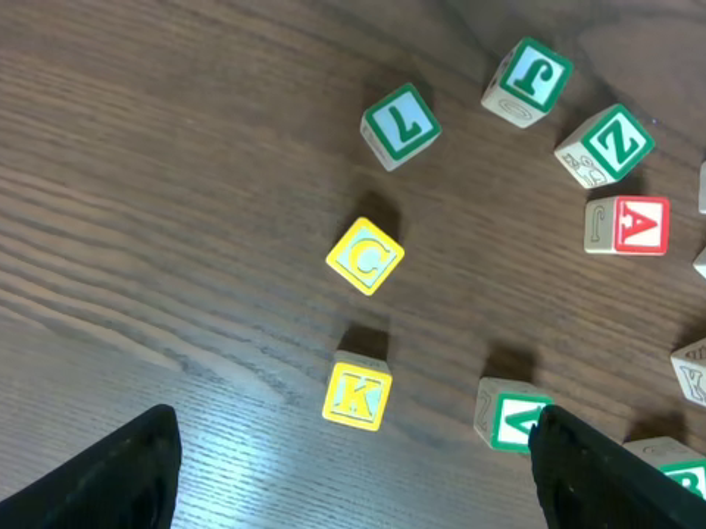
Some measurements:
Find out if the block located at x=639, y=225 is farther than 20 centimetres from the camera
Yes
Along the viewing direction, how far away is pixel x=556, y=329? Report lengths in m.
0.277 metres
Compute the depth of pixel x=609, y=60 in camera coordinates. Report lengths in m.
0.276 metres
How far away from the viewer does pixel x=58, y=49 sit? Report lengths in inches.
10.4 inches
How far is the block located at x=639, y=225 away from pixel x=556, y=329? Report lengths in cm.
7.2 centimetres
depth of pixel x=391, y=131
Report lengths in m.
0.241 metres
